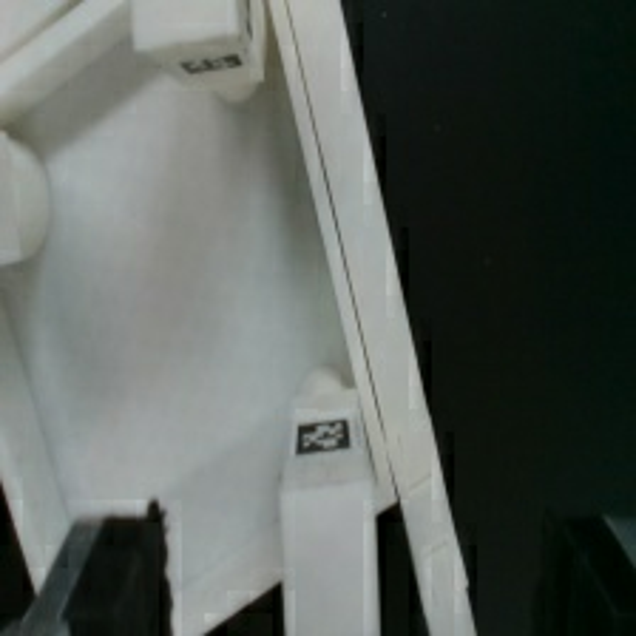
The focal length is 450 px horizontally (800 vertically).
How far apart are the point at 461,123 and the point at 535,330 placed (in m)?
0.072

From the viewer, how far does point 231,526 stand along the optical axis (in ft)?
0.783

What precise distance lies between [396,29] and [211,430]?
147 millimetres

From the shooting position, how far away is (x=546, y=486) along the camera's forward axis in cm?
24.1

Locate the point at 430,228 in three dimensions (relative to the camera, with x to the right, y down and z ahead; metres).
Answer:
(0.055, -0.024, 0.228)

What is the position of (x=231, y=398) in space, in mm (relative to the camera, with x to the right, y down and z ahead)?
(-47, 25, 232)

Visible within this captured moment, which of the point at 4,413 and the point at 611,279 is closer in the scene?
the point at 4,413

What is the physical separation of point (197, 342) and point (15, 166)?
89 mm

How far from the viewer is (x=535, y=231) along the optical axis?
9.02 inches

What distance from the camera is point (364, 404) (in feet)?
0.679

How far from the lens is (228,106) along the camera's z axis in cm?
21.8

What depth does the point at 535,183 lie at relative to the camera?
0.744ft

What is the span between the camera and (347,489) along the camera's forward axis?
0.143 meters

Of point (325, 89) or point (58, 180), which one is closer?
point (325, 89)

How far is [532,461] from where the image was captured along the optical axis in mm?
240

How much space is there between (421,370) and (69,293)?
17.9cm

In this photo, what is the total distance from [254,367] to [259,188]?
0.052 m

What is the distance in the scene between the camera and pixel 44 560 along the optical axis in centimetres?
21.3

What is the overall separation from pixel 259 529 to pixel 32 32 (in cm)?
16.7

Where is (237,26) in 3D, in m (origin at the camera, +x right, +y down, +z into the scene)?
(-0.025, -0.047, 0.131)
